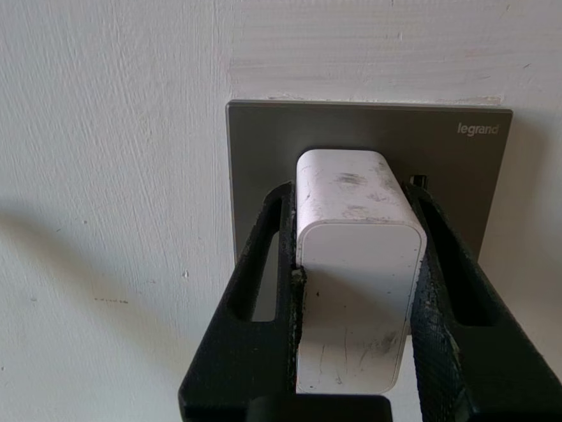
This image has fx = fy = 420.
**Which sits further from the lens, the point at (273,401) or the point at (140,96)? Format: JSON**
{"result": "point at (140,96)"}

**Which is at less depth: the adapter or the point at (440,183)? Format: JSON**
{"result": "adapter"}

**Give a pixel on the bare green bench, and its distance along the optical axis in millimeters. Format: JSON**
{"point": null, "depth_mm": null}

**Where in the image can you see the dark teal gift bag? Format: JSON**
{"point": null}

**The wall socket near (458,166) from the point at (53,60), distance? Report lengths in millimeters. Format: JSON**
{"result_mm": 134}

